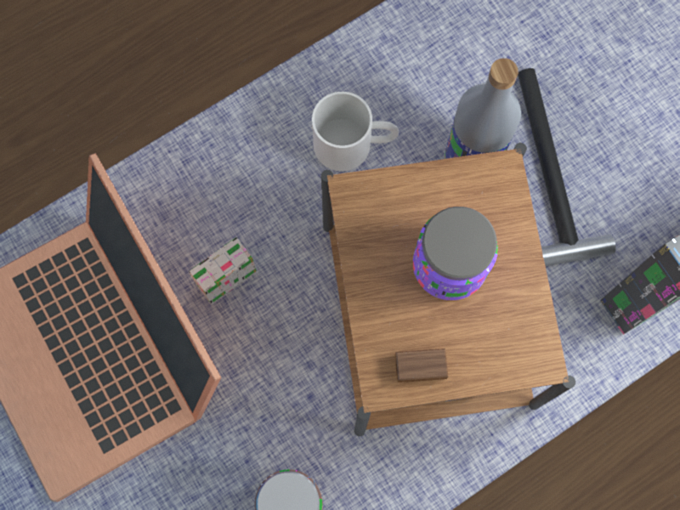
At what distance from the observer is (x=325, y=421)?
132.9 cm

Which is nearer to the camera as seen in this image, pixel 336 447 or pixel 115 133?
pixel 336 447

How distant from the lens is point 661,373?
2.294m

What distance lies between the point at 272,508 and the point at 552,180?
1.856ft

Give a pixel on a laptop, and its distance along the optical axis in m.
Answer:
[96,348], 1.338 m

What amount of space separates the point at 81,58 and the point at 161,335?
139.1cm

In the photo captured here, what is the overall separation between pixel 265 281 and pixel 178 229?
138mm

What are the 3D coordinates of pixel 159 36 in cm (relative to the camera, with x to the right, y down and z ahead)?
(-43.4, -52.6, 249.8)

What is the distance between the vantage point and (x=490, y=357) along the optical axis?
114.1cm

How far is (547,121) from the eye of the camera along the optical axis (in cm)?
141.5

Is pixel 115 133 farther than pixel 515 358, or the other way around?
pixel 115 133

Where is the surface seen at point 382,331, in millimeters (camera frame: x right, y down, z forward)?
(46, 85, 1148)

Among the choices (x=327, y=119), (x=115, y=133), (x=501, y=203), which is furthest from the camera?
(x=115, y=133)

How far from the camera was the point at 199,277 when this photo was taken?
4.280ft

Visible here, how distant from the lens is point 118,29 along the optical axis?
2.502 metres

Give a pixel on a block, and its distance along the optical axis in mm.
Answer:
(421, 365), 1120 mm

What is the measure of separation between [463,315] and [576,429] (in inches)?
47.70

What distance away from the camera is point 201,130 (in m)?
1.430

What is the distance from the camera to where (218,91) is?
2.462 metres
